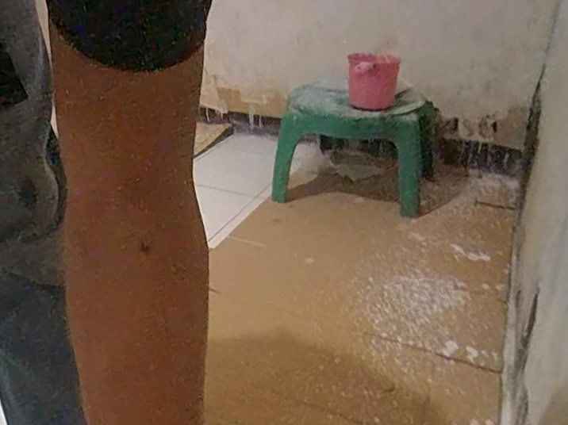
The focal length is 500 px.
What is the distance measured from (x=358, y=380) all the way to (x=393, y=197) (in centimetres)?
60.5

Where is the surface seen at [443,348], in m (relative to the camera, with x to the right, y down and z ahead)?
(0.275, 0.236, 0.859)

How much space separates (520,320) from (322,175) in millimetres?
711

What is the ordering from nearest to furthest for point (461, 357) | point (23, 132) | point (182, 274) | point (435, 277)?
point (182, 274) < point (23, 132) < point (461, 357) < point (435, 277)

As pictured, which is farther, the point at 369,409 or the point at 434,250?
the point at 434,250

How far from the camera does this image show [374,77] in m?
1.168

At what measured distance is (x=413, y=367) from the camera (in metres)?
0.832

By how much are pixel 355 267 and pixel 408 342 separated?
0.259 metres

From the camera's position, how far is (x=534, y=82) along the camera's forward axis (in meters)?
1.138

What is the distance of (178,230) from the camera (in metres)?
0.297

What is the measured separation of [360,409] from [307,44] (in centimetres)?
108.5

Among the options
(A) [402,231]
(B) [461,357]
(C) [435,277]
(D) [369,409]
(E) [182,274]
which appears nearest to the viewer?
(E) [182,274]

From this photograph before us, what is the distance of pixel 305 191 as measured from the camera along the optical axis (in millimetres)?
1462

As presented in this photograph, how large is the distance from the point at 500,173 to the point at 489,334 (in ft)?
1.933

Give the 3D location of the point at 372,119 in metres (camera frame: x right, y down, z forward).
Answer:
(0.206, -0.217, 1.155)

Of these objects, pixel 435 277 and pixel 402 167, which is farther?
pixel 402 167

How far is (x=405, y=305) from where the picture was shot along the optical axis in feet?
3.157

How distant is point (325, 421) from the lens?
751mm

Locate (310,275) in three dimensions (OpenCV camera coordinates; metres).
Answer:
(0.057, 0.136, 1.069)

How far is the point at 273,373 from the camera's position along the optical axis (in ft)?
2.720

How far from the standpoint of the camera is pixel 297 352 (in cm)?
86.8

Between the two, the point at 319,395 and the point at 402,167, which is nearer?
the point at 319,395

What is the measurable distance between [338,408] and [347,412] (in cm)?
1.5
